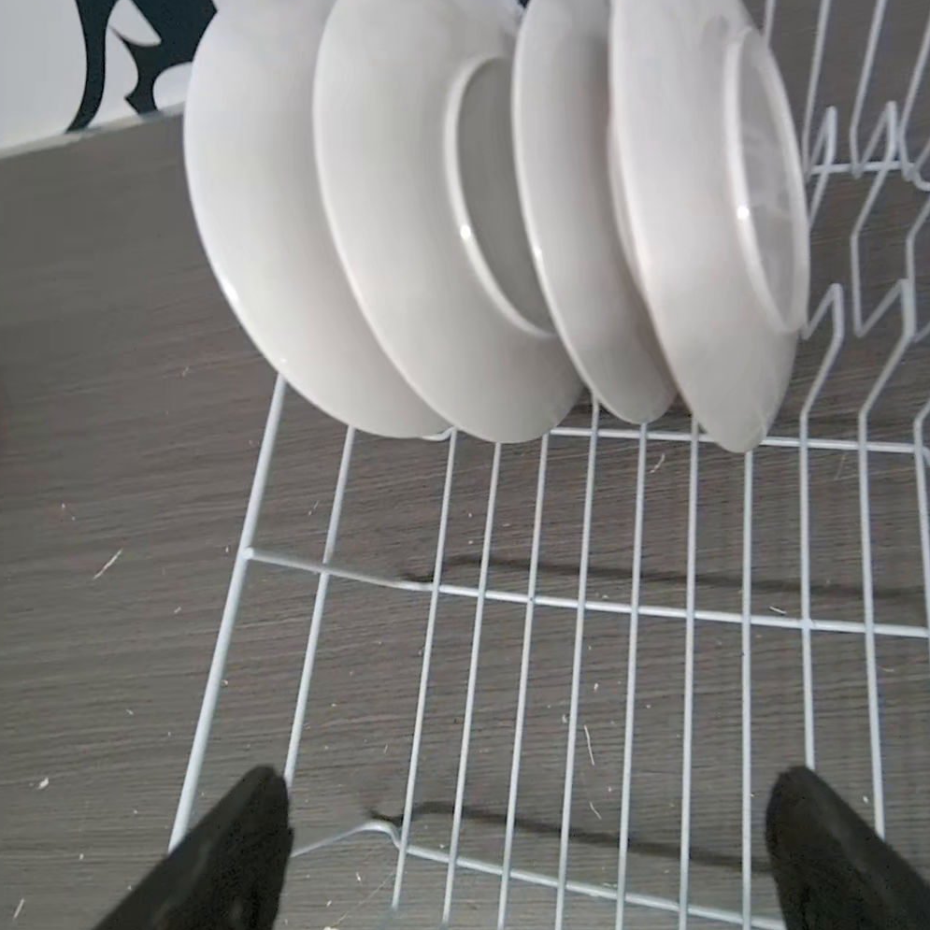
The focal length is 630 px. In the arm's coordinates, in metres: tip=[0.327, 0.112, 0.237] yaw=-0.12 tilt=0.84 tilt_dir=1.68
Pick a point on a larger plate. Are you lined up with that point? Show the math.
Larger plate: pixel (419, 37)
Where the gripper would land if it went straight down: (665, 723)
Offset right in the image ≈ -0.068 m
Offset up in the image ≈ 0.232 m
Image right, in the arm's axes = (cos(yaw), sin(yaw)) = (cos(-0.12), sin(-0.12)) = (0.993, -0.120)
Image up, in the arm's axes = (-sin(yaw), cos(yaw)) = (0.120, 0.993)
Move = offset right * image right + offset up * image up = -0.068 * (0.993, -0.120) + 0.232 * (0.120, 0.993) = (-0.040, 0.239) m
Target = tip + move = (0.327, 0.112) + (-0.040, 0.239) = (0.287, 0.351) m
Length of the move = sqrt((-0.040)^2 + 0.239^2) = 0.242 m
Lined up (within 0.02 m)? 0.242 >= 0.02, so no
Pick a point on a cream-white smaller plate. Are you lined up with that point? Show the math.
Cream-white smaller plate: pixel (563, 41)
Where the gripper would land if it went straight down: (665, 723)
Offset right in the image ≈ -0.014 m
Offset up in the image ≈ 0.224 m
Image right, in the arm's axes = (cos(yaw), sin(yaw)) = (cos(-0.12), sin(-0.12)) = (0.993, -0.120)
Image up, in the arm's axes = (-sin(yaw), cos(yaw)) = (0.120, 0.993)
Move = offset right * image right + offset up * image up = -0.014 * (0.993, -0.120) + 0.224 * (0.120, 0.993) = (0.013, 0.224) m
Target = tip + move = (0.327, 0.112) + (0.013, 0.224) = (0.340, 0.336) m
Length of the move = sqrt(0.013^2 + 0.224^2) = 0.224 m
Lined up (within 0.02 m)? 0.224 >= 0.02, so no
